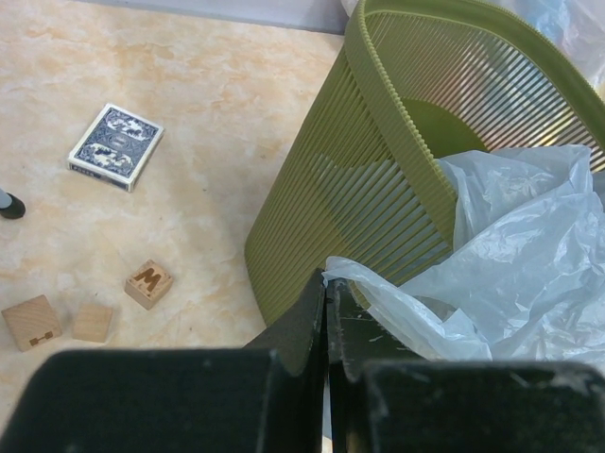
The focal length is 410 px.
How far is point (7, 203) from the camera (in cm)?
35.2
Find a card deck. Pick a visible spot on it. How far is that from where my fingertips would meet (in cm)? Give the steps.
Where the fingertips would meet: pixel (328, 279), depth: about 14.9 cm
Card deck: pixel (114, 146), depth: about 43.3 cm
Ahead = object depth - fingertip depth = 43.3 - 14.9 = 28.4 cm
Right of the fingertips: about -22.7 cm
Down from the fingertips: about -10.5 cm
Distance = sqrt(ahead^2 + right^2 + down^2) = sqrt(28.4^2 + (-22.7)^2 + (-10.5)^2) = 37.8 cm
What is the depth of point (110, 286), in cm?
38.3
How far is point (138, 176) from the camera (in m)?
0.445
